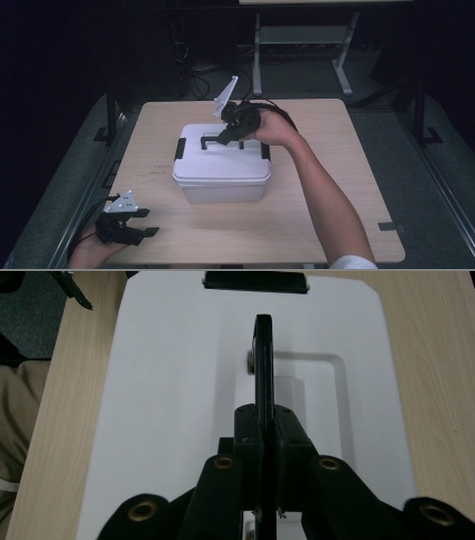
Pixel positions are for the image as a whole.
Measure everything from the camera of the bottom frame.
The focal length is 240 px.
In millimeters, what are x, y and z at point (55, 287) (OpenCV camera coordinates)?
(-802, -521, 1065)

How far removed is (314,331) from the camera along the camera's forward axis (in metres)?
0.161

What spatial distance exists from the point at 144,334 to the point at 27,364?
0.374 m

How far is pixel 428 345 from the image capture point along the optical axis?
33.9 centimetres

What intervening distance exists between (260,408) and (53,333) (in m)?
1.240

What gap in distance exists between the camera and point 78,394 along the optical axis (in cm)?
29.5

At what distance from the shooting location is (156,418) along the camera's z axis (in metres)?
0.134

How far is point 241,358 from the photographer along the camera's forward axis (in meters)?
0.154

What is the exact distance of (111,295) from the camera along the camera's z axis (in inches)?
13.13

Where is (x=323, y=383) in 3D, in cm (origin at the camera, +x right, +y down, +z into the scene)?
(5.8, -1.4, 16.1)

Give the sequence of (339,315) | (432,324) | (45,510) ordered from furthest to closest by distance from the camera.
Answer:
(432,324), (45,510), (339,315)

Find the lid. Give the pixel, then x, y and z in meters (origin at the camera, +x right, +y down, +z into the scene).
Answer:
(168, 383), at (-0.040, -0.013, 0.142)

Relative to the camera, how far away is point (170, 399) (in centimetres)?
13.9

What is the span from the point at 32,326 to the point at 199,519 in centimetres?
133.0

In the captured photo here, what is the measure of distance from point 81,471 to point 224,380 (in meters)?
0.227

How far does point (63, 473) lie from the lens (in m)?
0.270

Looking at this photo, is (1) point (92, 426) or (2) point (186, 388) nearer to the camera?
(2) point (186, 388)

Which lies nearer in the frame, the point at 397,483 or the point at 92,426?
the point at 397,483
